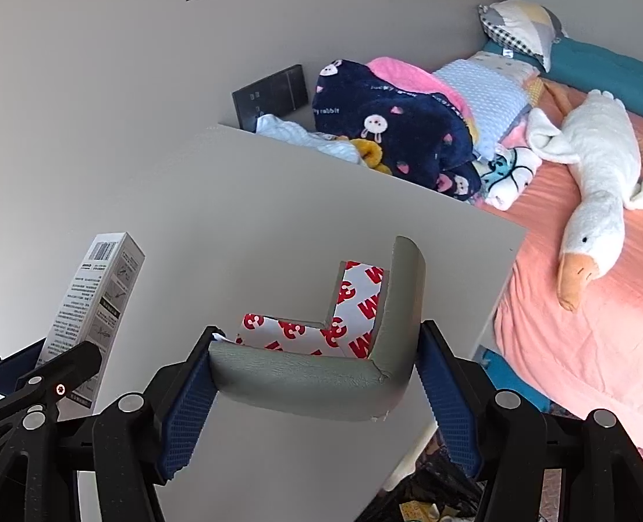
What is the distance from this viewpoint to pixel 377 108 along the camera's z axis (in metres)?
0.560

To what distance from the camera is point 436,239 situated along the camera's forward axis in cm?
31.8

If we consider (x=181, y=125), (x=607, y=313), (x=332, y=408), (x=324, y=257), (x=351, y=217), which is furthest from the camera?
(x=607, y=313)

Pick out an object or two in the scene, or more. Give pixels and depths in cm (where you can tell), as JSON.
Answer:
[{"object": "grey L-shaped corner guard", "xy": [320, 379], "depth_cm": 9.3}, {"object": "pink sheet", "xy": [640, 315]}, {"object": "white goose toy", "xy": [594, 182], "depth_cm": 64.7}]

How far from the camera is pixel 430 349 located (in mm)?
100

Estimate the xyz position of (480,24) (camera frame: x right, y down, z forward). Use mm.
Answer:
(770, -1121, 1306)

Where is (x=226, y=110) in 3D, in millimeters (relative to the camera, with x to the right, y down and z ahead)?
(-163, -256, 559)

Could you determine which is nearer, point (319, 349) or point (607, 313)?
point (319, 349)

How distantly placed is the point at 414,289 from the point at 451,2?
138.5cm

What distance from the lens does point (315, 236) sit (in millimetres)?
338

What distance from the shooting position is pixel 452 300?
0.272 m

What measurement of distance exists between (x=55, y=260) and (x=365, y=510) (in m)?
0.434

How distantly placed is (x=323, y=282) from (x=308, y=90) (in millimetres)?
526

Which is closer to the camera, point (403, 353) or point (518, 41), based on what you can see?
point (403, 353)

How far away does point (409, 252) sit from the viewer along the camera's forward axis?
0.119m

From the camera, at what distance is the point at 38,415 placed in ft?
0.205

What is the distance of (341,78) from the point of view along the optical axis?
1.942 ft

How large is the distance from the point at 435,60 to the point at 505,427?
1309mm
